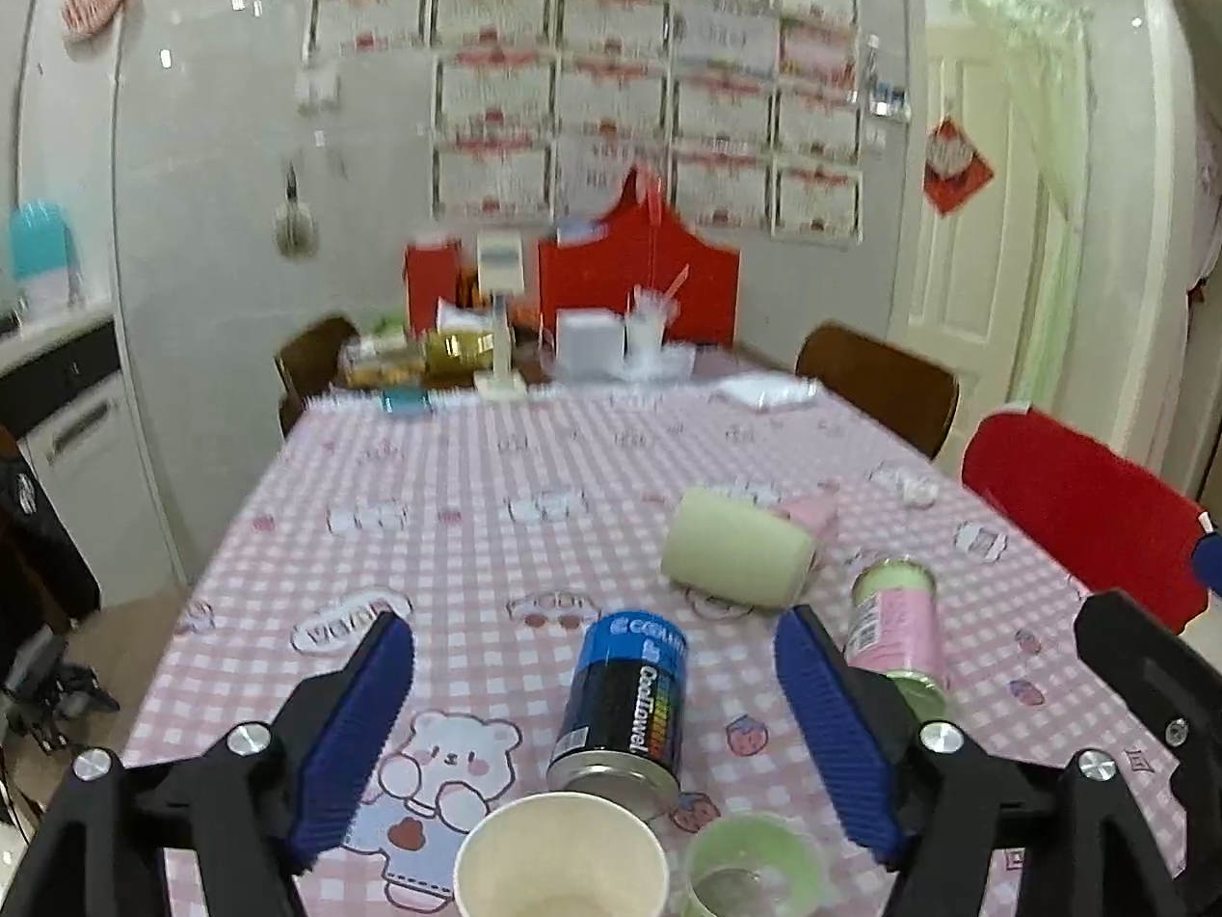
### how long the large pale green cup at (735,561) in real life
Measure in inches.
4.3

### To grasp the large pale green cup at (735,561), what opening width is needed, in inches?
2.8

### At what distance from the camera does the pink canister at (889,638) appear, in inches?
12.2

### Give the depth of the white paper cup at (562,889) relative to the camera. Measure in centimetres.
23.1

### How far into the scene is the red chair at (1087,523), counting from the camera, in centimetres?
59.0

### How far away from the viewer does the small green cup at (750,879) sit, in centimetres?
23.4

